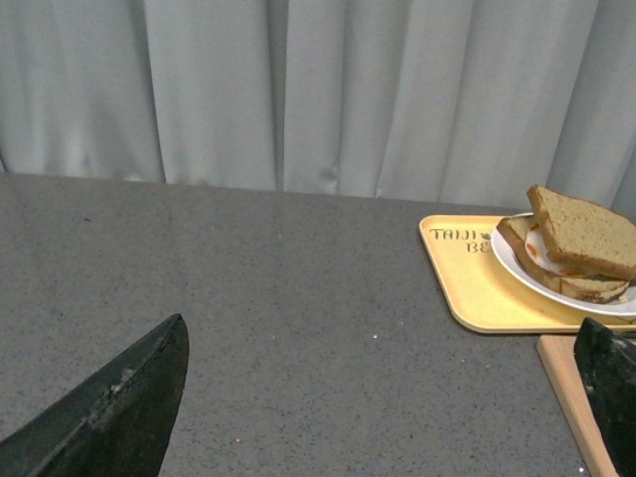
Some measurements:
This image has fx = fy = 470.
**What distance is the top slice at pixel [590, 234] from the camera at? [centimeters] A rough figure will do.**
52cm

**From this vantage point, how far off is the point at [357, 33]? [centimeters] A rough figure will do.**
61cm

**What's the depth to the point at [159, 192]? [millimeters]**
733mm

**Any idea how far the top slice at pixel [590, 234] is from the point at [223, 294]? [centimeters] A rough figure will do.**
42cm

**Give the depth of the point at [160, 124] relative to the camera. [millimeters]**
700mm

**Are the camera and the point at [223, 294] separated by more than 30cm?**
yep

